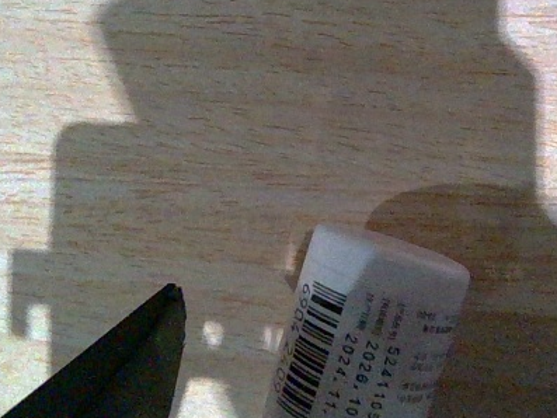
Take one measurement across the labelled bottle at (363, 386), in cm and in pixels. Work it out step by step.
Actual size ≈ 2.7 cm
Edges: (278, 364), (429, 403)
Size in the image = sqrt((429 - 278)^2 + (403 - 364)^2) = 156 px
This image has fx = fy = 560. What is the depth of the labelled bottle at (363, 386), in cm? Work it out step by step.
Depth = focal length * actual size / size in the image = 560 * 2.7 / 156 = 9.7 cm
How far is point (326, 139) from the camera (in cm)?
12.1
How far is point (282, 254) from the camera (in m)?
0.121
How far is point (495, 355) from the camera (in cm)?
11.4
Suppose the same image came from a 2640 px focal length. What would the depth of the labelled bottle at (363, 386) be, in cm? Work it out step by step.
Depth = focal length * actual size / size in the image = 2640 * 2.7 / 156 = 45.7 cm
